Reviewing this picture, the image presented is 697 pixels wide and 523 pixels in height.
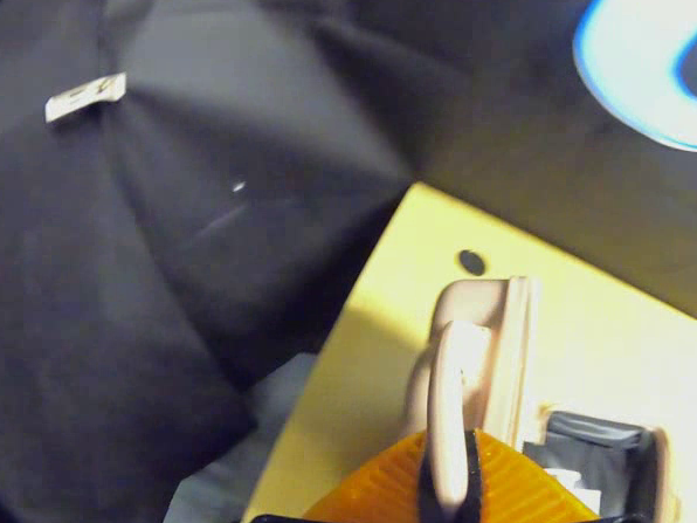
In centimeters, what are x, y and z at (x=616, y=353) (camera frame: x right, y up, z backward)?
(43.1, -18.0, -49.3)

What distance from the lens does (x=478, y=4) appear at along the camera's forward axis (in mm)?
282

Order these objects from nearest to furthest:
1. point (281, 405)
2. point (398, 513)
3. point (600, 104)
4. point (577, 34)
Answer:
point (398, 513) < point (577, 34) < point (600, 104) < point (281, 405)

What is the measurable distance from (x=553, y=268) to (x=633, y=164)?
11.10 inches

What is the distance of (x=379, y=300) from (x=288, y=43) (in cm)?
39.9

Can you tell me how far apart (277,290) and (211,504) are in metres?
0.730

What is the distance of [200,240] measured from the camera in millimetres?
578

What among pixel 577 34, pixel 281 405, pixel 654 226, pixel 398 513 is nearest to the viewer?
pixel 398 513

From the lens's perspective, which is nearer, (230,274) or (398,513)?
(398,513)

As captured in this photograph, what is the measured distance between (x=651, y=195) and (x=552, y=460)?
42.5 cm

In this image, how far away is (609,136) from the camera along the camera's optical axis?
34.3cm

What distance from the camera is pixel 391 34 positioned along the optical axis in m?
0.360

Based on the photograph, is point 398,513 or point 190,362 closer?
point 398,513

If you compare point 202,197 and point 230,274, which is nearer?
point 202,197

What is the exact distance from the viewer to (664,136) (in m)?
0.296

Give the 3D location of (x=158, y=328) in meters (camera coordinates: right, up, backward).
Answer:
(-0.316, -0.115, -0.546)

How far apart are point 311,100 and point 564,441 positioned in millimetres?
611

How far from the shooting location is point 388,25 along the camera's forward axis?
349mm

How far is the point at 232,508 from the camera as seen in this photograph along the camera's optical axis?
80.0cm

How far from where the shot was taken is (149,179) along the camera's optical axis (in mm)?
437

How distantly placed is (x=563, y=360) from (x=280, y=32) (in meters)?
0.647

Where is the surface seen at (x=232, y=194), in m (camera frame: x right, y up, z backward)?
(-0.186, 0.113, -0.563)

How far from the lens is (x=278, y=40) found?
0.391 metres
